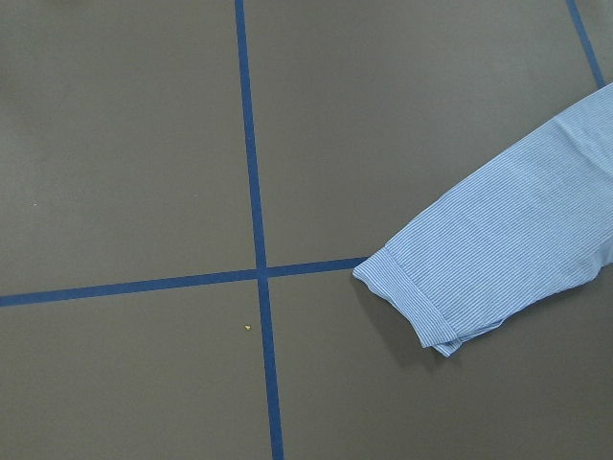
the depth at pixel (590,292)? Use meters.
~0.434 meters

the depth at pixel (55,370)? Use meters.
~0.402 meters

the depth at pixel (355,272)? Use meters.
~0.429 meters

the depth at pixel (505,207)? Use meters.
~0.455 meters

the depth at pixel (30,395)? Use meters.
~0.395 meters

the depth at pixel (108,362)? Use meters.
~0.405 meters

